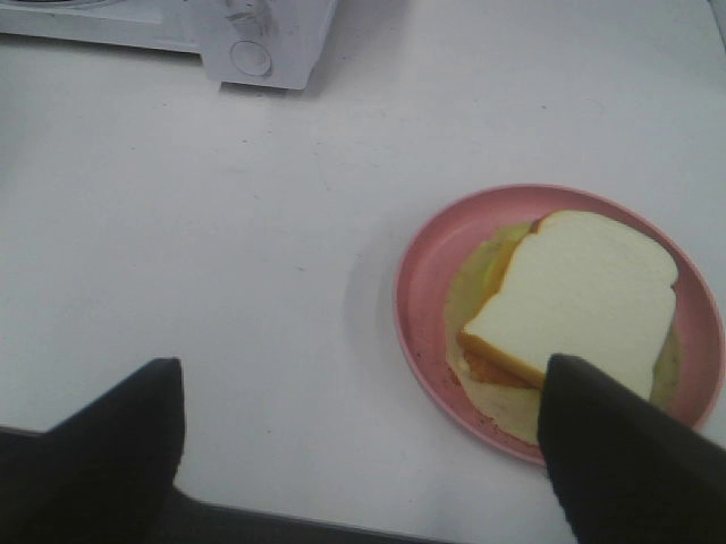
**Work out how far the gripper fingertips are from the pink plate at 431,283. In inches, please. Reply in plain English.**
The Euclidean distance from the gripper fingertips to the pink plate at 431,283 is 11.5 in.

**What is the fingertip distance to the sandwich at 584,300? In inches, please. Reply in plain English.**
The gap from the gripper tips to the sandwich at 584,300 is around 10.6 in.

